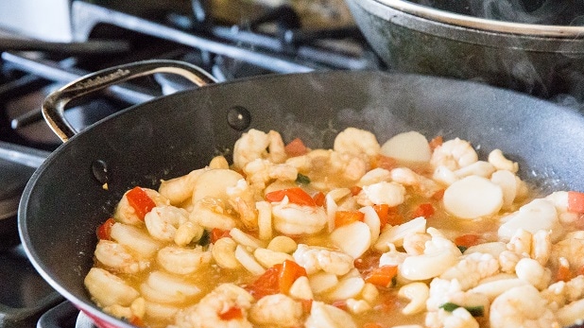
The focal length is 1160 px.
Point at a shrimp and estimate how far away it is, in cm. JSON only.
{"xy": [522, 315], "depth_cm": 59.0}
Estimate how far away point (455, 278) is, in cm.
64.2
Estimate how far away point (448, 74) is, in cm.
77.4
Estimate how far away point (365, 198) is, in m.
0.736
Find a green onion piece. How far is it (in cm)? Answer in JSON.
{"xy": [469, 309], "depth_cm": 61.4}
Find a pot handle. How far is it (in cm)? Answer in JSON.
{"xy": [108, 80], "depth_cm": 71.2}
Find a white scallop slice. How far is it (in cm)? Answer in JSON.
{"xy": [472, 198], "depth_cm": 74.2}
